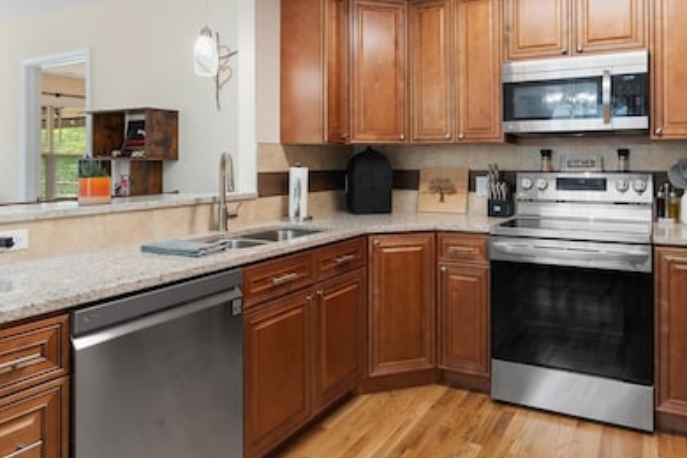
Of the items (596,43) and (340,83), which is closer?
(596,43)

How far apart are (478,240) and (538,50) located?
3.81 ft

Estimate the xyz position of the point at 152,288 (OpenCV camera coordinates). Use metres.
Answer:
(-0.60, 0.18, 1.80)

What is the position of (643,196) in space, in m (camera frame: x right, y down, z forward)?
(1.71, -0.18, 2.80)

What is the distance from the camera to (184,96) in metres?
3.89

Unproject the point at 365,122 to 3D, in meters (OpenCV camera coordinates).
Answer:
(0.15, -0.67, 3.23)

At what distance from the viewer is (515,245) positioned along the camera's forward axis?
2640 millimetres

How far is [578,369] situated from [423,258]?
3.16ft

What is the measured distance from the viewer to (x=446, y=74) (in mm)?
3141

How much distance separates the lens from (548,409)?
2.65 meters

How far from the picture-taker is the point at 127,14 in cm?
418

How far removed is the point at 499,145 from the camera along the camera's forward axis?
3.31 m

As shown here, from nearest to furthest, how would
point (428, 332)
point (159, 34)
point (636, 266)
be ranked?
1. point (636, 266)
2. point (428, 332)
3. point (159, 34)

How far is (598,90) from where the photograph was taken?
2.65 metres

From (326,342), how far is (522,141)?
1.73 m

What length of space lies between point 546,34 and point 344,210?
181 cm

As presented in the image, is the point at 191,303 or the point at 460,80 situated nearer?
the point at 191,303

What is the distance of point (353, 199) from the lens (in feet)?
11.5

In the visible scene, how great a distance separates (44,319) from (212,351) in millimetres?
598

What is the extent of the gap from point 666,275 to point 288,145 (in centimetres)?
223

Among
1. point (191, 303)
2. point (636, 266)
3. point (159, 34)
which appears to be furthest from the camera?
point (159, 34)

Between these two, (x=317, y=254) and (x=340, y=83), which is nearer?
(x=317, y=254)

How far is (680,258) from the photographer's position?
7.47 ft
